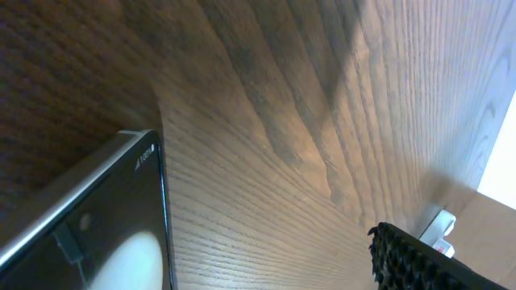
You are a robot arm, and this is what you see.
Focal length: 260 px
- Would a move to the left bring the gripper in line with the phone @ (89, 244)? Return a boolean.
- true
